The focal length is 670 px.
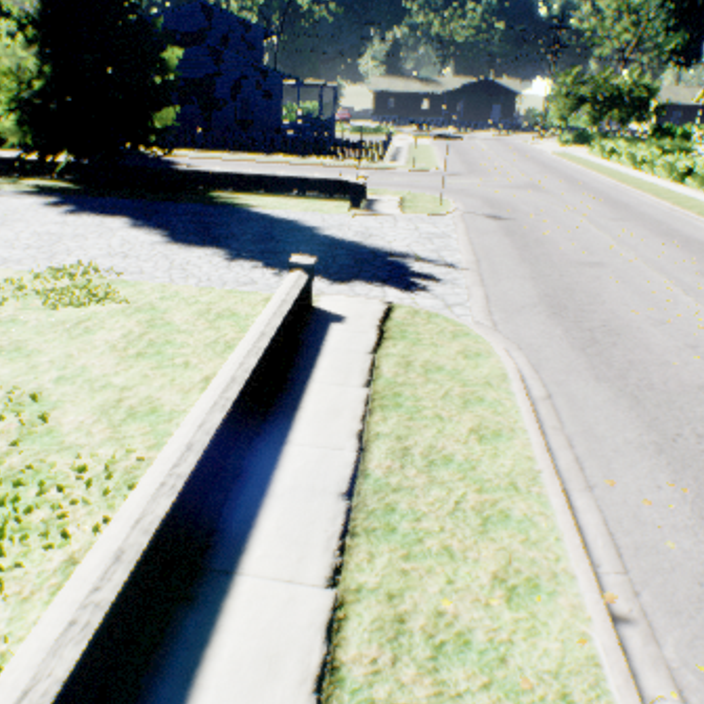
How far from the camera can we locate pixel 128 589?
4.45 metres

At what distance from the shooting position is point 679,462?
8.19 meters

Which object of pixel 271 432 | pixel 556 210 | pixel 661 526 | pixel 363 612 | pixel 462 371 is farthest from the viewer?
pixel 556 210

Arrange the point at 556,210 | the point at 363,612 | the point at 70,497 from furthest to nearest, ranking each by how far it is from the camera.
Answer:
the point at 556,210 > the point at 70,497 > the point at 363,612

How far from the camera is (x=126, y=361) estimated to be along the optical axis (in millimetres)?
9578

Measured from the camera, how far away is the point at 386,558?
5.83m

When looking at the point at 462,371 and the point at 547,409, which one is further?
the point at 462,371

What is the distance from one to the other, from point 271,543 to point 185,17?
54.4 meters

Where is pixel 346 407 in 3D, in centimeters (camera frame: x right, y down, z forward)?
(-10, 69, 854)

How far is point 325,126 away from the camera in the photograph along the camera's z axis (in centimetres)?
5449

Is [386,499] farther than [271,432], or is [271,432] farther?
[271,432]

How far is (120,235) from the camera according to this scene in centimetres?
1741

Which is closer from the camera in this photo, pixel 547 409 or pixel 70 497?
pixel 70 497

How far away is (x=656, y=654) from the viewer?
209 inches

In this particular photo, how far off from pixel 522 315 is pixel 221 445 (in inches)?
316

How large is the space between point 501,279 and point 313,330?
6076mm

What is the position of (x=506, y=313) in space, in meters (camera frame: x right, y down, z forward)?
(2.88, -0.76, 13.16)

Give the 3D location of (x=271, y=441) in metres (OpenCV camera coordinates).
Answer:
(-0.94, 1.00, 7.56)

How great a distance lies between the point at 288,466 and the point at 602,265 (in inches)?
520

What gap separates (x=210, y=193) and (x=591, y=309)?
16.2 metres

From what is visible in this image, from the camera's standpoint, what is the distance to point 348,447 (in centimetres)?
759

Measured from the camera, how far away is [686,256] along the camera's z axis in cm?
1948

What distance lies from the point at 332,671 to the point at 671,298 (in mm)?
12935
